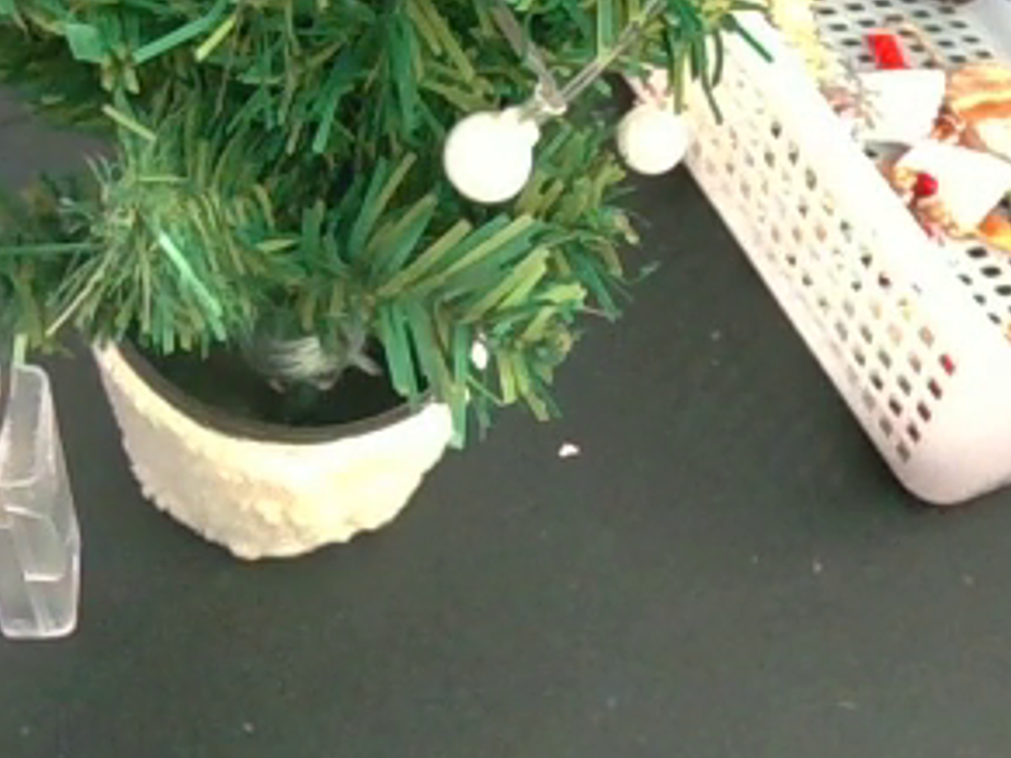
(1) What's the 3D distance the pot seen at (272,492) to the white ball seen at (495,144)?
Solution: roughly 14.2 centimetres
(2) Measure the width of the white ball seen at (495,144) from the image.
Solution: roughly 1.5 centimetres
(3) Please tell me the depth of the pot as seen from the camera.
Solution: roughly 34.4 centimetres
(4) camera to the white ball seen at (495,144) distance pls
Solution: roughly 23.3 centimetres
